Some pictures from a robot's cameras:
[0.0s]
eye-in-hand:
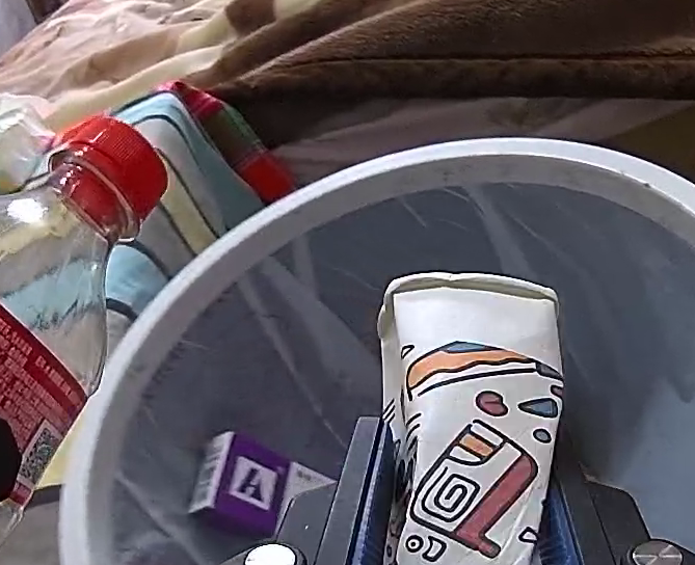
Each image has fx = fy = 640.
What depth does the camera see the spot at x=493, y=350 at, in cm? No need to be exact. 11
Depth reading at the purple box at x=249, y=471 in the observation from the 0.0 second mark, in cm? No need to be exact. 25
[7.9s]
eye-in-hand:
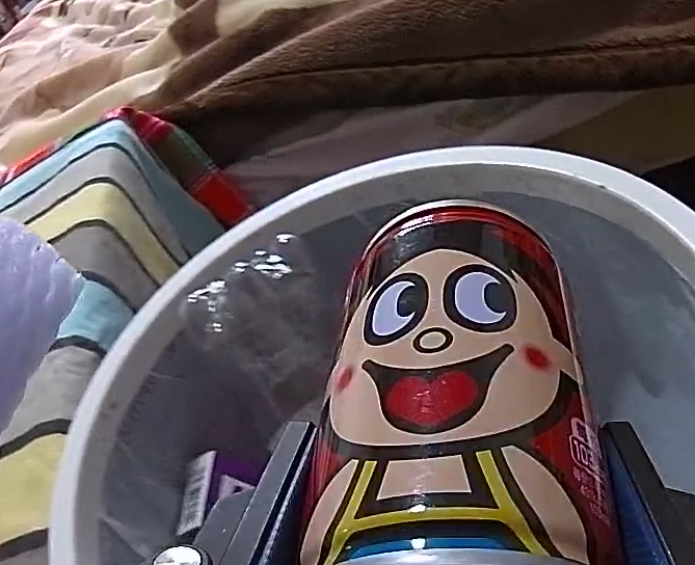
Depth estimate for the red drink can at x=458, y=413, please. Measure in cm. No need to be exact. 9
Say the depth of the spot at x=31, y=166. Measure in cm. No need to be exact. 48
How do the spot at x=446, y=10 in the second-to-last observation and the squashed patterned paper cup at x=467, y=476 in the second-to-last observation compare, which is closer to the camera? squashed patterned paper cup at x=467, y=476 in the second-to-last observation
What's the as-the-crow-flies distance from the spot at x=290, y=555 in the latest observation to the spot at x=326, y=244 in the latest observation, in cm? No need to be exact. 19
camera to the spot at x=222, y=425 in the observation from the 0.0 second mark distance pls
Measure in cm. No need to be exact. 26
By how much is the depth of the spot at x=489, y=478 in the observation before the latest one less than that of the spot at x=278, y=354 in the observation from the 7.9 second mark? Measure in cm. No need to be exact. 20
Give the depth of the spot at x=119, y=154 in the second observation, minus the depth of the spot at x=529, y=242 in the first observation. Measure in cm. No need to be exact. 18
